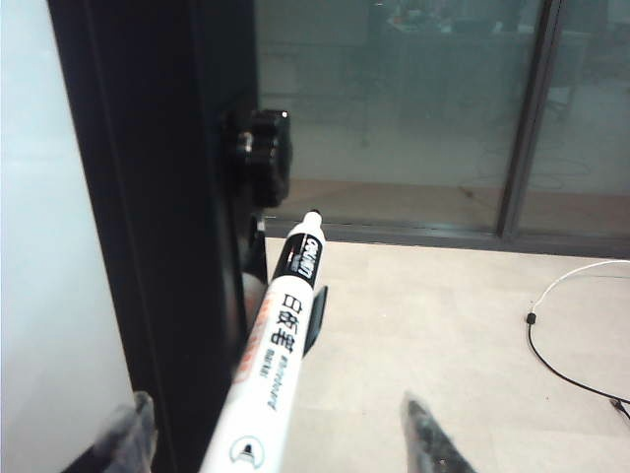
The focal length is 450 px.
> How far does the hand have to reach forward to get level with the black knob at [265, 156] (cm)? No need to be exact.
approx. 2 cm
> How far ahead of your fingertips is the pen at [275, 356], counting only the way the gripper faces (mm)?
approx. 12 mm
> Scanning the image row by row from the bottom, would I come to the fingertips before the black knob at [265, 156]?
yes
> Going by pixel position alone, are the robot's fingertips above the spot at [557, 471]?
yes
